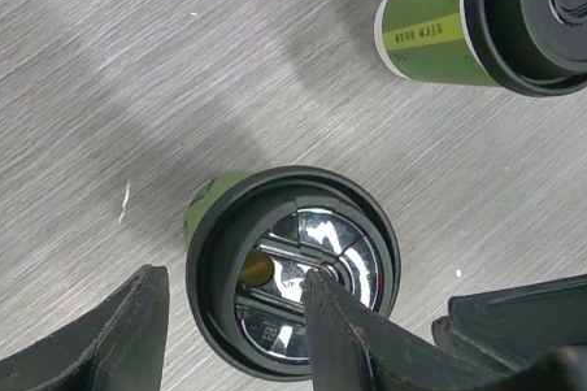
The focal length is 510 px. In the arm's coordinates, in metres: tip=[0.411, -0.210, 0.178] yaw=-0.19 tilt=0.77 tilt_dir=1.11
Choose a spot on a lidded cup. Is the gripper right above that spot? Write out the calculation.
Lidded cup: at (278, 276)
Where the gripper would land: (207, 246)
Gap right in the image ~ 0.027 m
Gap up in the image ~ -0.011 m
Image right, in the arm's axes = (cos(yaw), sin(yaw)) = (cos(-0.19), sin(-0.19)) = (0.982, -0.189)
Image up, in the arm's axes = (-sin(yaw), cos(yaw)) = (0.189, 0.982)
Move = gap right * image right + gap up * image up = 0.027 * (0.982, -0.189) + (-0.011) * (0.189, 0.982) = (0.024, -0.016) m
New position = tip + move = (0.411, -0.210) + (0.024, -0.016) = (0.435, -0.226) m
Distance to move = sqrt(0.024**2 + (-0.016)**2) = 0.029 m
Lined up (within 0.02 m)? 0.029 >= 0.02, so no
